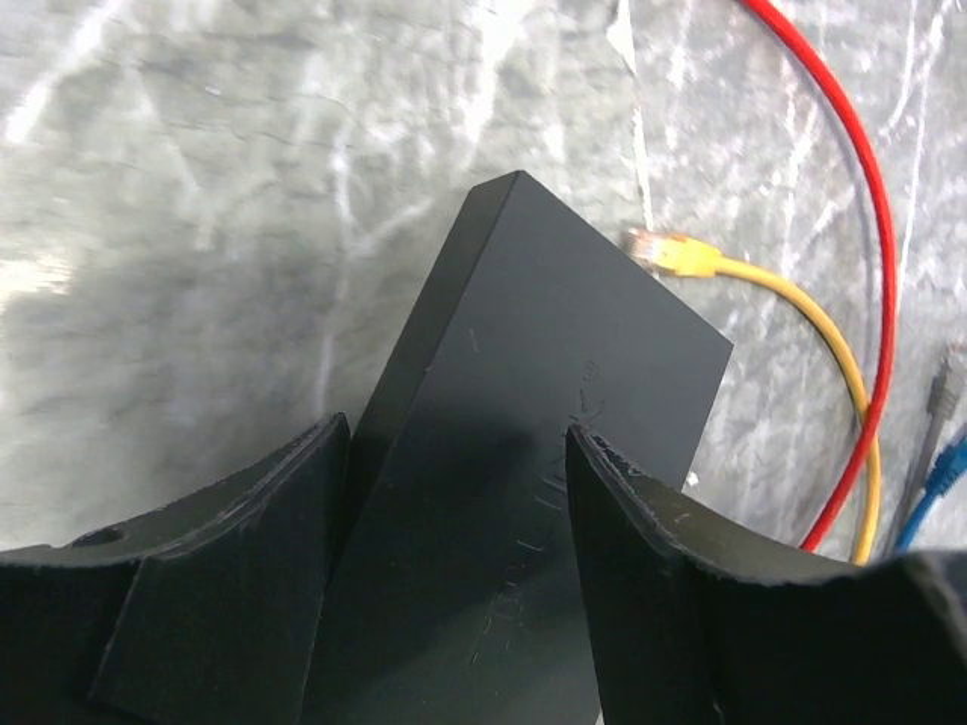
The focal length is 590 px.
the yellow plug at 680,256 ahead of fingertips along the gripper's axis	83 millimetres
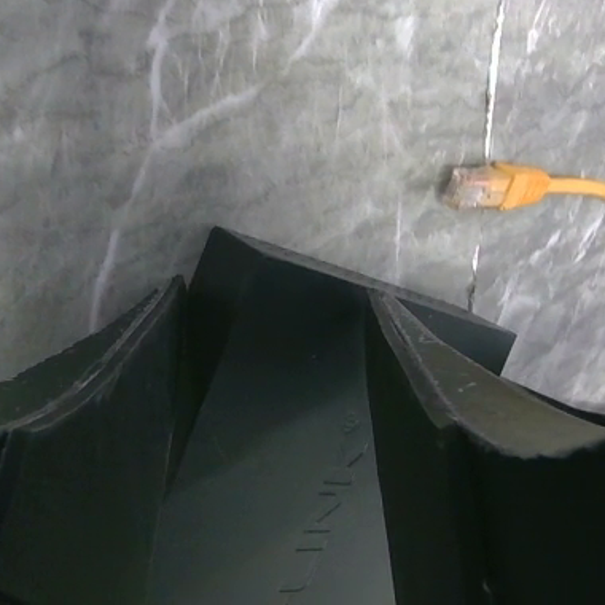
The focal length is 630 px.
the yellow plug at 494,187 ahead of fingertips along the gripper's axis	51 millimetres
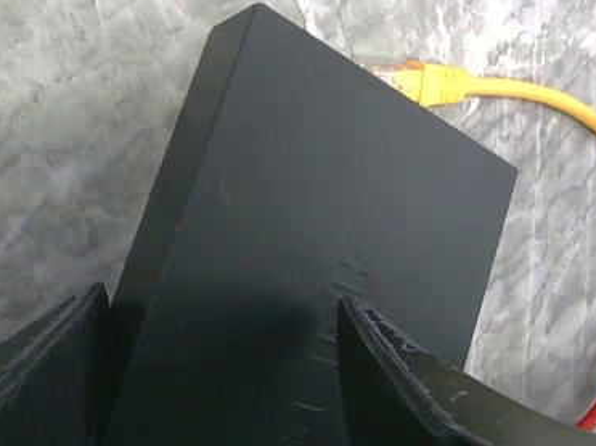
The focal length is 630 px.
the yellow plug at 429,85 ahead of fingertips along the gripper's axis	83 millimetres
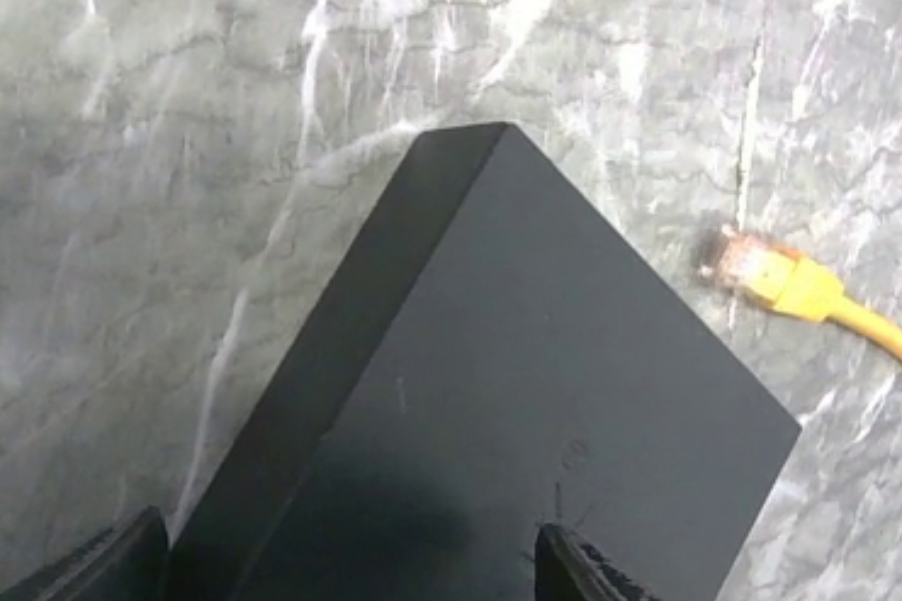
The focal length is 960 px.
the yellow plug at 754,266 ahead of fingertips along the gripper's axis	88 millimetres
